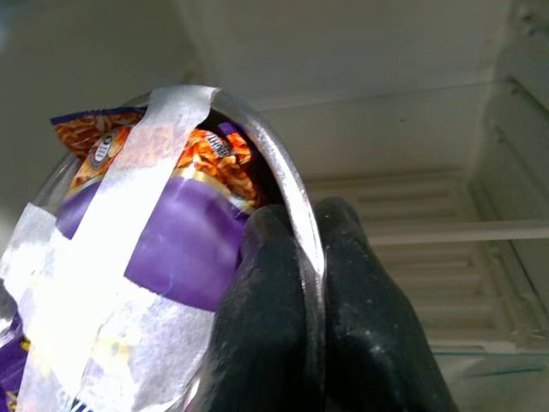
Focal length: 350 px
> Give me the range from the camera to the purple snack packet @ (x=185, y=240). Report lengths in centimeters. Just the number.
9.4
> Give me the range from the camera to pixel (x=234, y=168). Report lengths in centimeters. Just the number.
10.4
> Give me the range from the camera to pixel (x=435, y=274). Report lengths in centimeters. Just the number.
38.5
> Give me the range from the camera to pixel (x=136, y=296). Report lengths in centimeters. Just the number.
9.0
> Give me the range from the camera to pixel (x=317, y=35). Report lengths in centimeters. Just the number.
37.1
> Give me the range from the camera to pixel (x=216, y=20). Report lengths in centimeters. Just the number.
37.9
